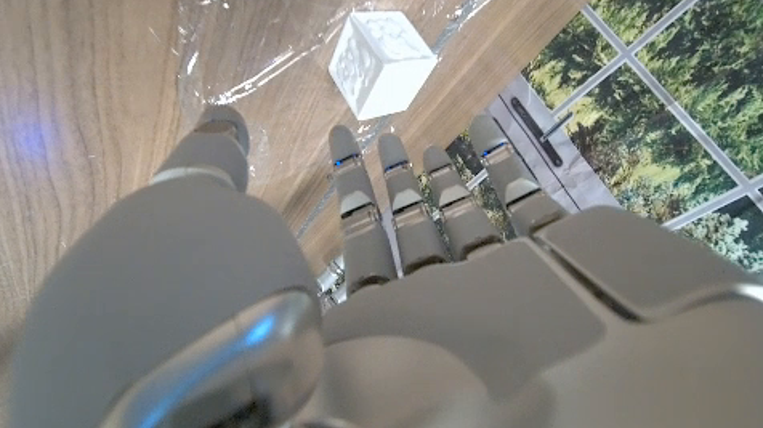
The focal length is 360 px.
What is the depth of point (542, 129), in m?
0.558
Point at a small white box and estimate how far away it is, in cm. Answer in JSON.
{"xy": [382, 58], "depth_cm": 24.9}
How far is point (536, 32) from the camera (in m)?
0.479
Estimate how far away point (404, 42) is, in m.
0.268
